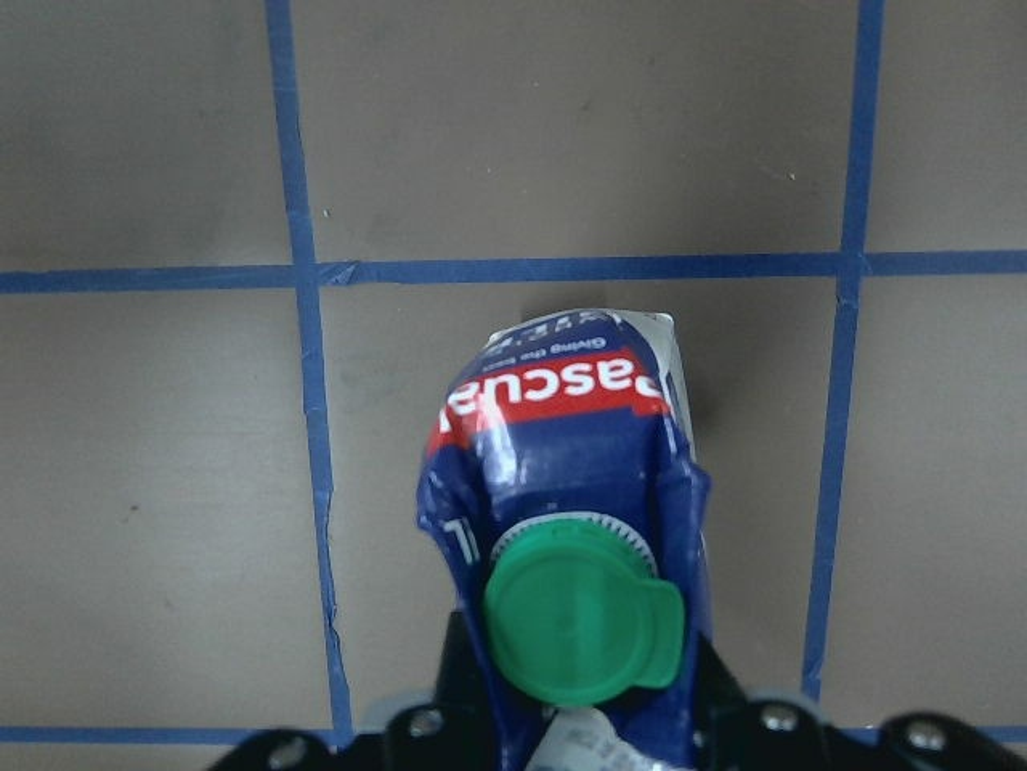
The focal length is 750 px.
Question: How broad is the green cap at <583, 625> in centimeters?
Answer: 3.4 centimeters

